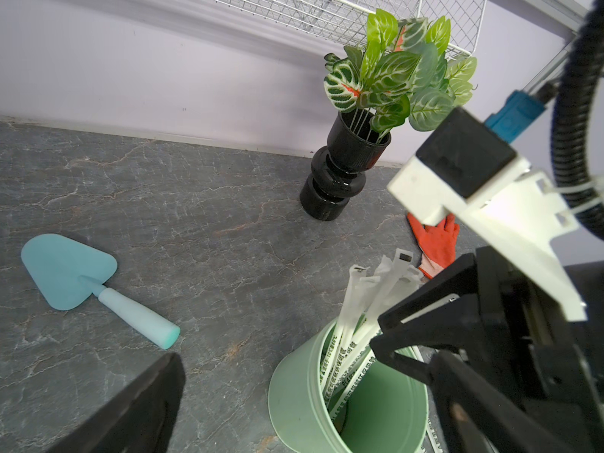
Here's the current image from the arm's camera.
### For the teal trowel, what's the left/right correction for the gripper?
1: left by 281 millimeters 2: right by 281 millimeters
1: left by 281 millimeters

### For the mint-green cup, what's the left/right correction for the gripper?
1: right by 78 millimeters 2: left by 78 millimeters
1: right by 78 millimeters

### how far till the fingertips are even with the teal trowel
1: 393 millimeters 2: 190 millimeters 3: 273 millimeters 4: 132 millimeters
2: 190 millimeters

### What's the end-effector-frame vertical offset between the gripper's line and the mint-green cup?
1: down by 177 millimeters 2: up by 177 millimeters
1: down by 177 millimeters

